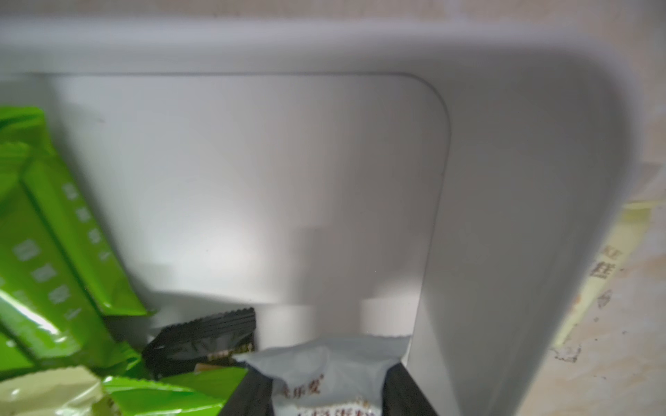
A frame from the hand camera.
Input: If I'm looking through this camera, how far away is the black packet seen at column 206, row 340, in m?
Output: It's 0.107 m away.
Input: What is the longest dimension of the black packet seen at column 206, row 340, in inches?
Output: Somewhere around 2.0 in.
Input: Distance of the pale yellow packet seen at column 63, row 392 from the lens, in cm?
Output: 8.4 cm or so.
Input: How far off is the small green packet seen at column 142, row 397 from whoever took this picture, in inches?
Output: Estimated at 3.5 in.
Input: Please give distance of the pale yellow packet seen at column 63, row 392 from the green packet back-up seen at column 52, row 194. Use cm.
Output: roughly 6.7 cm
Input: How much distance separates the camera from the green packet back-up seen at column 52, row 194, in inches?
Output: Looks like 3.0 in.
